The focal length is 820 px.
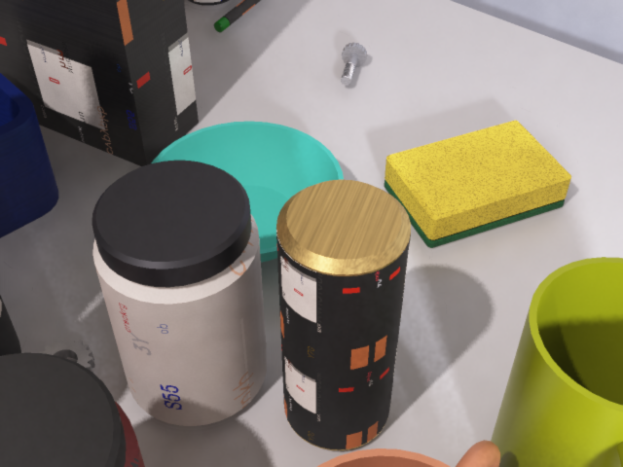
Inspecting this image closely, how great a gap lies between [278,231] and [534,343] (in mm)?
107

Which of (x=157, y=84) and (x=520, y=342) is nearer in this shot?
(x=520, y=342)

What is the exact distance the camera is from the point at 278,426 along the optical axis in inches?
16.08

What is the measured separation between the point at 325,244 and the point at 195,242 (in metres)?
0.057

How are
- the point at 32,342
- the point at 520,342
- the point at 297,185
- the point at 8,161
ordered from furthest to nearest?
the point at 297,185, the point at 8,161, the point at 32,342, the point at 520,342

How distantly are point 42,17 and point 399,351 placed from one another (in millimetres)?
295

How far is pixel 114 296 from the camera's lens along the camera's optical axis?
0.346 metres

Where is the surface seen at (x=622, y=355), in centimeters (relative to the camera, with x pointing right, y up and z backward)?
(14.3, -5.6, -37.8)

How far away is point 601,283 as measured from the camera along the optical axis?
352 millimetres

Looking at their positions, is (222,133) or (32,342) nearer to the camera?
(32,342)

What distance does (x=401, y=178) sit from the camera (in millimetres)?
503

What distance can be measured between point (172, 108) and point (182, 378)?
23.1 cm

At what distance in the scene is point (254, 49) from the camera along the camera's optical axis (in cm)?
65.0

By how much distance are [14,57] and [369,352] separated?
1.122 feet

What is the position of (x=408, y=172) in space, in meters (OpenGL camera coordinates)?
(0.059, 0.037, -0.504)

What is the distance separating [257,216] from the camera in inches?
20.05

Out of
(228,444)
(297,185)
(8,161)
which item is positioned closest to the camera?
(228,444)

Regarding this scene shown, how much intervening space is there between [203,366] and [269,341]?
0.264 feet

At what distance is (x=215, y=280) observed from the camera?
13.41 inches

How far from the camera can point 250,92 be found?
23.96 inches

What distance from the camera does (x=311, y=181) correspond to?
0.515 m

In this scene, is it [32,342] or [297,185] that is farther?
[297,185]

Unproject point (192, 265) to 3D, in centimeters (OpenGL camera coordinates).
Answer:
(-4.8, -1.3, -32.7)
